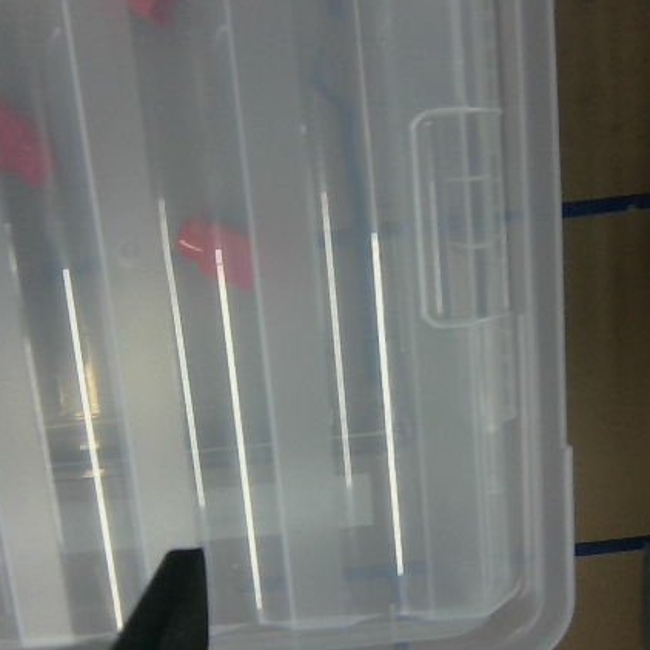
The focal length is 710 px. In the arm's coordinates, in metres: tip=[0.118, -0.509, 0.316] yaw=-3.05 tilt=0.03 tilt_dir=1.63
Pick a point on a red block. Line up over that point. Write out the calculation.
Red block: pixel (22, 154)
Spot straight below the gripper: (387, 335)
Error right in the image ≈ -0.165 m
Error up in the image ≈ 0.109 m
Image right, in the arm's axes = (cos(yaw), sin(yaw)) = (cos(-3.05), sin(-3.05)) = (-0.996, -0.091)
Image up, in the arm's axes = (-sin(yaw), cos(yaw)) = (0.091, -0.996)
Move = error right × image right + error up × image up = -0.165 × (-0.996, -0.091) + 0.109 × (0.091, -0.996) = (0.174, -0.094) m
Goal = tip + move = (0.118, -0.509) + (0.174, -0.094) = (0.292, -0.603) m
Length of the move = √(0.174² + (-0.094)²) = 0.198 m
Lined up already (within 0.02 m)? 0.198 ≥ 0.02, so no
